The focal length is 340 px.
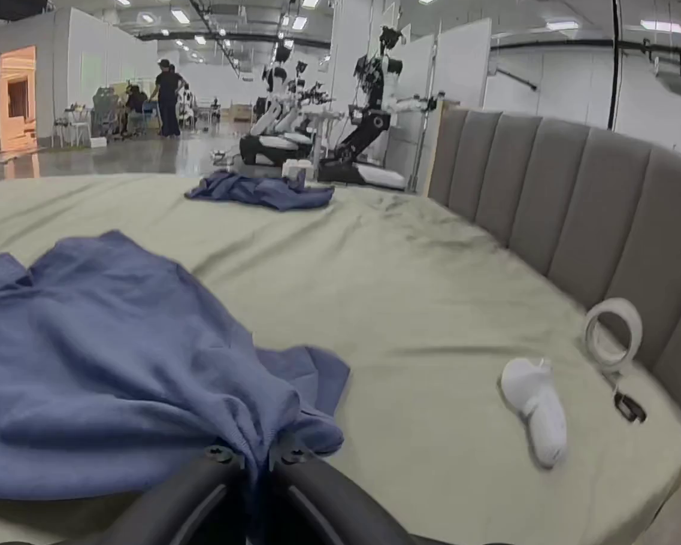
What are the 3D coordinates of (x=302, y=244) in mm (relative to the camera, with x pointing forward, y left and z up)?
(597, 65, 50)

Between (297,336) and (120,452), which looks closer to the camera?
(120,452)

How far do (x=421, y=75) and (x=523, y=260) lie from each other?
3348 mm

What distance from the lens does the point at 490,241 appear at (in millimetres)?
843

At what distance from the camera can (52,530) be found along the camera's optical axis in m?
0.111

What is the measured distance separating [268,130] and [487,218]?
3804mm

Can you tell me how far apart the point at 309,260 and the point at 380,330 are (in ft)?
0.637

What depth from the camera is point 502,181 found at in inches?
33.66

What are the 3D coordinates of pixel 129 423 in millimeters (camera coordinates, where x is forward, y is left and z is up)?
(130, 98, -73)

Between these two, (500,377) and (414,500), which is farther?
(500,377)

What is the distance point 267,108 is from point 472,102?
256.5 cm

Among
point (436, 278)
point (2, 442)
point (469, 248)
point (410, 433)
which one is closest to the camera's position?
point (2, 442)

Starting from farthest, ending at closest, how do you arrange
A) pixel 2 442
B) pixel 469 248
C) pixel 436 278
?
pixel 469 248, pixel 436 278, pixel 2 442

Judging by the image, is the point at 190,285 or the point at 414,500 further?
the point at 190,285

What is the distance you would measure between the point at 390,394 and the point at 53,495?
0.276 meters

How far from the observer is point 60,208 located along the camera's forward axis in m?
0.588

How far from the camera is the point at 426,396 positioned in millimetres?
312

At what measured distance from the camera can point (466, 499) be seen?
0.706 feet

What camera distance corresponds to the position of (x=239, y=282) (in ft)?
1.416

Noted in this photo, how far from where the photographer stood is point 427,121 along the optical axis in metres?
3.341

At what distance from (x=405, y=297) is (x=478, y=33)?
290.2 cm

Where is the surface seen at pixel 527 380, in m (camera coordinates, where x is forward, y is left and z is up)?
(0.326, -0.207, -0.108)

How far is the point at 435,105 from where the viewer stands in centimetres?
241.8
